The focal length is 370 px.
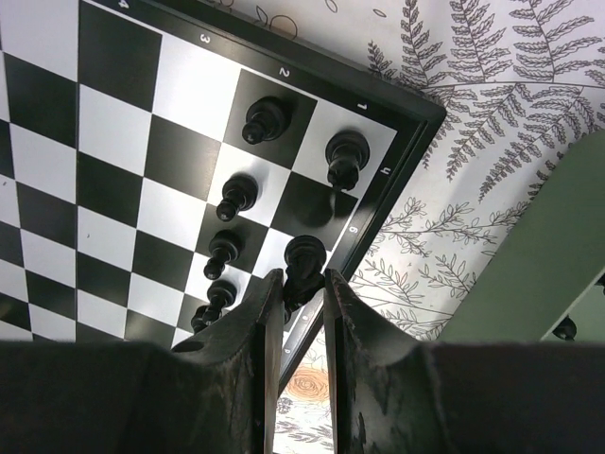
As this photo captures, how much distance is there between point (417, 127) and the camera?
0.141 metres

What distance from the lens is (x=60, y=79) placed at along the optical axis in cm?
15.2

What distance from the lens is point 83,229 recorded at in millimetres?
194

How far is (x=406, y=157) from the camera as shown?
14.7 cm

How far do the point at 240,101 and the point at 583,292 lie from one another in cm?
13.8

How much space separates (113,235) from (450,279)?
179mm

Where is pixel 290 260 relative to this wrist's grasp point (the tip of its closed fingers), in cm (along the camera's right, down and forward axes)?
(-0.5, -0.7, 0.0)

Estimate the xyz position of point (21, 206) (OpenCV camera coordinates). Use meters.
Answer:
(-0.150, -0.013, 0.193)

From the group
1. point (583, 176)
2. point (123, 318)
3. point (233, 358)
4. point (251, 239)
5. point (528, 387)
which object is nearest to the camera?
point (528, 387)

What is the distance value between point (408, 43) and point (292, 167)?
0.215 ft

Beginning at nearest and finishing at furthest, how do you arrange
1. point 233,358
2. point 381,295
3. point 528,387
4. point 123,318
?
point 528,387 < point 233,358 < point 381,295 < point 123,318

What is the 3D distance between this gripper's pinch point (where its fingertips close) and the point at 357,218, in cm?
3.9

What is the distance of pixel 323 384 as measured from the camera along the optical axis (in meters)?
0.260

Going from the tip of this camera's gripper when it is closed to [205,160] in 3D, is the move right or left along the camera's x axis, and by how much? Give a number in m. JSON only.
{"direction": "left", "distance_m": 0.042}

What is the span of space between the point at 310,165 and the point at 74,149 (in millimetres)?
110

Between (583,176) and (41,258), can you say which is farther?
(41,258)

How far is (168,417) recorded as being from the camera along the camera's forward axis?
3.9 centimetres

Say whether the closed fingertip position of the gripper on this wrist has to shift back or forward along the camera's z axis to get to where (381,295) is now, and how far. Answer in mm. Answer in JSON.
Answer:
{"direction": "forward", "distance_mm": 60}

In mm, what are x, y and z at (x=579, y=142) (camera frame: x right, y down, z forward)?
(109, -35, 146)

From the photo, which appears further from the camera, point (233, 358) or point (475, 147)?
point (475, 147)

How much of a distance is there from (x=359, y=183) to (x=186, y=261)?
0.330 feet

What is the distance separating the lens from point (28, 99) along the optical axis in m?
0.159

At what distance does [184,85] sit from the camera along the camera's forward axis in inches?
5.74

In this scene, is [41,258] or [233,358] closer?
[233,358]

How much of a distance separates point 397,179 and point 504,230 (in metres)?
0.065

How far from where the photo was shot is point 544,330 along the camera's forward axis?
0.425ft

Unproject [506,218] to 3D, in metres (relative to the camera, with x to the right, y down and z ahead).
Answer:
(0.094, -0.006, 0.172)
